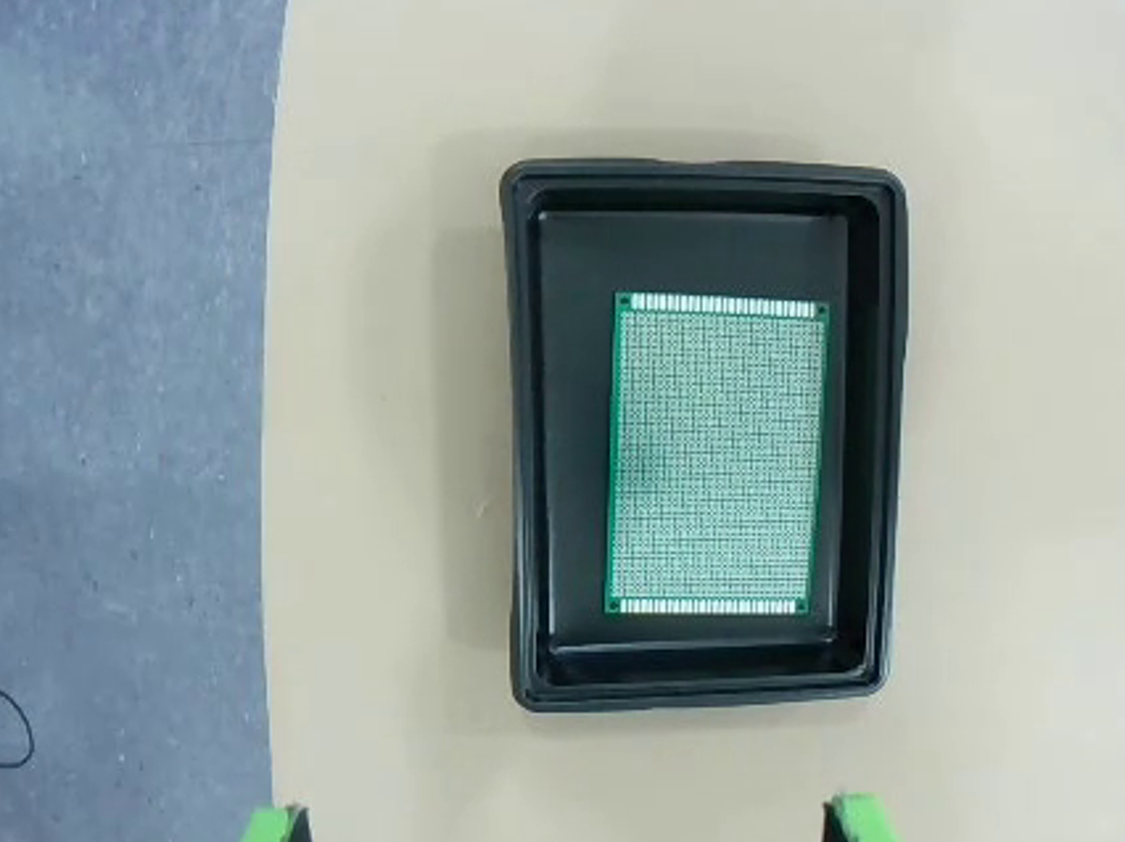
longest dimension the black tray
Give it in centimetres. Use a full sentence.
Measured along its longest side, the black tray is about 18.9 cm.
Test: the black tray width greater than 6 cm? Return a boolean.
true
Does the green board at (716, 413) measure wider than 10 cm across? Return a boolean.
false
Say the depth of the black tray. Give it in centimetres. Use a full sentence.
The depth of the black tray is 32.7 cm.
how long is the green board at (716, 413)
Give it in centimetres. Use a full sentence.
The span of the green board at (716, 413) along its longest direction is 11.9 cm.
